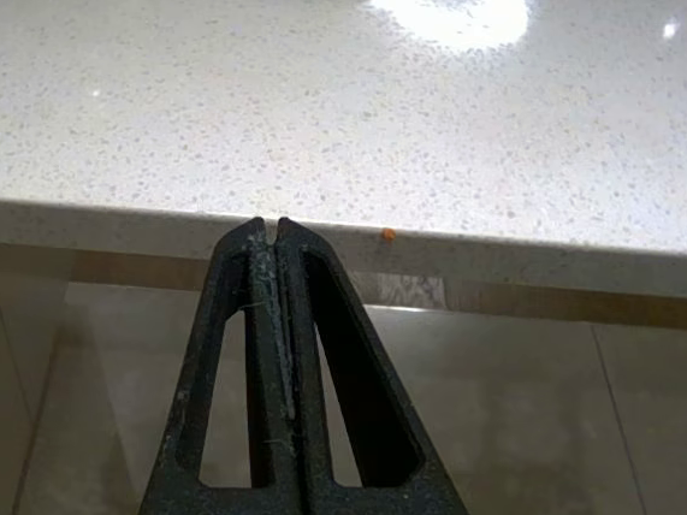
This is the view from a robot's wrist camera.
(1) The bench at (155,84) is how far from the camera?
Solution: 50.8 cm from the camera.
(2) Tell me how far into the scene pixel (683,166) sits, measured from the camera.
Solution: 53.4 cm from the camera.
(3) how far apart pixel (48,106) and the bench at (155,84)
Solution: Around 7.2 cm.
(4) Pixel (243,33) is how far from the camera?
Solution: About 56.0 cm.
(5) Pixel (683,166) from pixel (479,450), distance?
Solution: The distance is about 91.2 cm.
